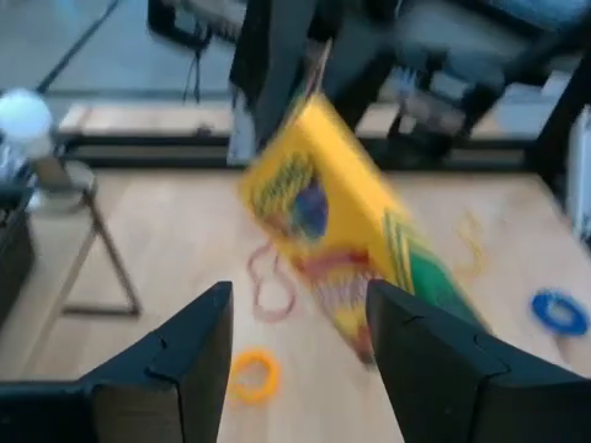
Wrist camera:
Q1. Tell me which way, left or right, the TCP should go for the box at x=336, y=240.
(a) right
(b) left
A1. a

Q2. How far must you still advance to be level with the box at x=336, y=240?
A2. 13 mm

